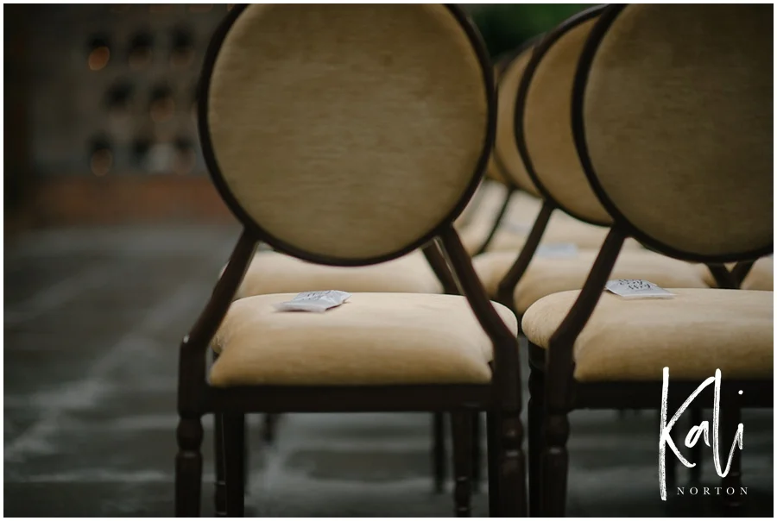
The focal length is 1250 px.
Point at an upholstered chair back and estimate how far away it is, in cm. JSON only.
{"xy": [347, 123], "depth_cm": 179.4}
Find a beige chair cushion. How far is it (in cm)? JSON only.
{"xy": [353, 342], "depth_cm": 181.0}
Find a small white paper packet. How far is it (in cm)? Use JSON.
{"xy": [314, 301], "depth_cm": 195.2}
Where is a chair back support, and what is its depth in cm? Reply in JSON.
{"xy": [557, 122], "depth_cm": 256.1}
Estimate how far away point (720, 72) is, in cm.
183.3
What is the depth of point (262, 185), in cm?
181.3
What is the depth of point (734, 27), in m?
1.83
